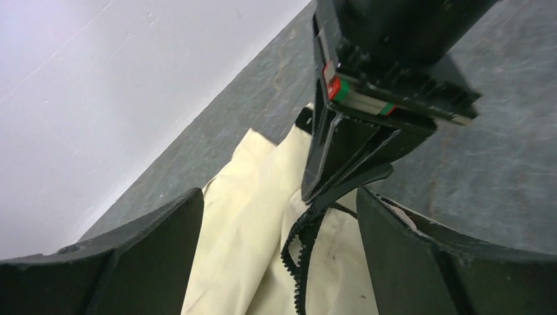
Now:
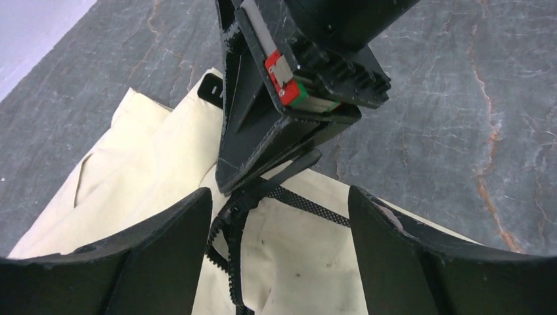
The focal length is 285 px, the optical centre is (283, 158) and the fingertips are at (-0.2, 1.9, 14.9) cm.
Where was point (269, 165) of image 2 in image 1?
[343, 175]
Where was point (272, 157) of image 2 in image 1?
[341, 164]
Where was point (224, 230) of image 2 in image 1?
[299, 236]
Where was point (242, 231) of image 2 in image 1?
[314, 241]
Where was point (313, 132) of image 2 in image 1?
[379, 140]
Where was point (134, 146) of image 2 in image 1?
[245, 173]
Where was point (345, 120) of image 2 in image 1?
[412, 129]
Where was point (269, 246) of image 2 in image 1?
[339, 262]
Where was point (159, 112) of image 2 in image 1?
[267, 147]
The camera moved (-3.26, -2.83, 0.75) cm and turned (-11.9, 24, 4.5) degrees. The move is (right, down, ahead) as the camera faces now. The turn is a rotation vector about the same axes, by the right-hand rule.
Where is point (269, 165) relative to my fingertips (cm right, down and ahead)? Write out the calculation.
In image 1: (343, 175)
Lens distortion: small
With the camera's turn undone = (343, 175) rotated by (11.9, -24, -4.5) degrees = (220, 115)
Parallax in y = 115 - 165 = -50 px
Pixels from centre = 115 - 158 = -43 px
Depth = (focal length * move down - pixels from centre * move ahead) / parallax = (285 * (-2.83) - (-43) * 0.75) / (-50) = (-806.55 - (-32.25)) / (-50) = -774.3 / (-50) = 15.5 cm
Right of the camera = (x - centre x) * depth / focal length = (269 - 283) * 15.5 / 285 = -0.8 cm
Down from the camera = (y - centre y) * depth / focal length = (165 - 158) * 15.5 / 285 = 0.4 cm
From the fingertips = (right, down, depth) - fingertips = (-0.8, 0.4, 15.5) - (-0.2, 1.9, 14.9) = (-0.6, -1.5, 0.6) cm
If I closed now, would that point be between the fingertips? maybe
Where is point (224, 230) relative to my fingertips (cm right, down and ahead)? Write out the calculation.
In image 1: (299, 236)
Lens distortion: small
With the camera's turn undone = (299, 236) rotated by (11.9, -24, -4.5) degrees = (180, 180)
Parallax in y = 180 - 230 = -50 px
Pixels from centre = 180 - 158 = 22 px
Depth = (focal length * move down - pixels from centre * move ahead) / parallax = (285 * (-2.83) - 22 * 0.75) / (-50) = (-806.55 - 16.5) / (-50) = -823.05 / (-50) = 16.5 cm
Right of the camera = (x - centre x) * depth / focal length = (224 - 283) * 16.5 / 285 = -3.4 cm
Down from the camera = (y - centre y) * depth / focal length = (230 - 158) * 16.5 / 285 = 4.2 cm
From the fingertips = (right, down, depth) - fingertips = (-3.4, 4.2, 16.5) - (-0.2, 1.9, 14.9) = (-3.2, 2.3, 1.6) cm
If I closed now, would that point be between the fingertips? no
